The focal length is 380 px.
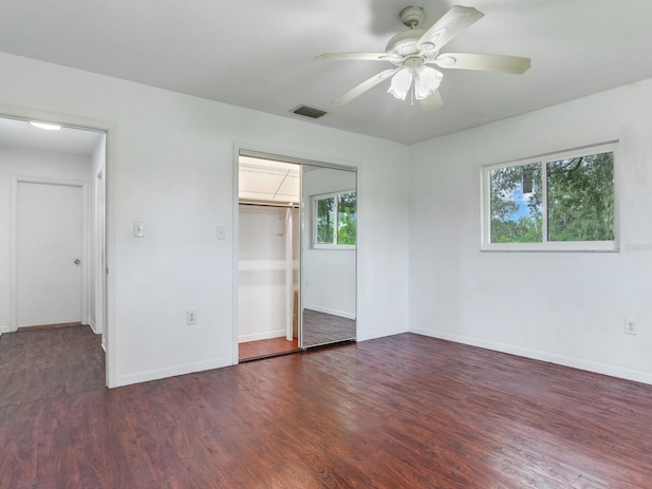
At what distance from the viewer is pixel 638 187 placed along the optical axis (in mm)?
3084

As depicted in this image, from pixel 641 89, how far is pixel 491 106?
1121mm

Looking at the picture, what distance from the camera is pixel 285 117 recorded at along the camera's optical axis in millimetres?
3908

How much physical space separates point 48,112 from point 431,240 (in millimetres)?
3964

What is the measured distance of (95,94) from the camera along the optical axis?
2.94 m

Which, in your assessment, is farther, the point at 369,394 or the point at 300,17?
the point at 369,394

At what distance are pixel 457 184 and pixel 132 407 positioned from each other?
12.7 ft

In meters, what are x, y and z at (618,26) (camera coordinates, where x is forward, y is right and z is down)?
(2.28, 1.78, -1.32)

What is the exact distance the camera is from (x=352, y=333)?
4.48 meters

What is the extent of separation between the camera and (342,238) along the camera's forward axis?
14.6 ft

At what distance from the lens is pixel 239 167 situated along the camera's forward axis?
3902mm

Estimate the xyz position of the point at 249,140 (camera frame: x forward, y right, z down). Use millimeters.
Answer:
(3685, -741, -1010)

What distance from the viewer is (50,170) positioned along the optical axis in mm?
5263

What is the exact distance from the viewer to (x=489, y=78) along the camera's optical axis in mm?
2972

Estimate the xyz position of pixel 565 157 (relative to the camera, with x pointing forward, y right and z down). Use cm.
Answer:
(357, 228, -82)

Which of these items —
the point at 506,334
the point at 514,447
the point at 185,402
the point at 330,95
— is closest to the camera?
the point at 514,447

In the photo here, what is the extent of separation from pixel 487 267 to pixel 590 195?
1.17 m

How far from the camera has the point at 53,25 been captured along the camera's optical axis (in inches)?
90.5

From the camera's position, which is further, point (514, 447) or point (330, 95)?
point (330, 95)

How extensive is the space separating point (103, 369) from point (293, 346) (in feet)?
6.06

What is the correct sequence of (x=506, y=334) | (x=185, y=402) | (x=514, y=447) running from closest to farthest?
(x=514, y=447), (x=185, y=402), (x=506, y=334)

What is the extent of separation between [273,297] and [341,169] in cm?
173
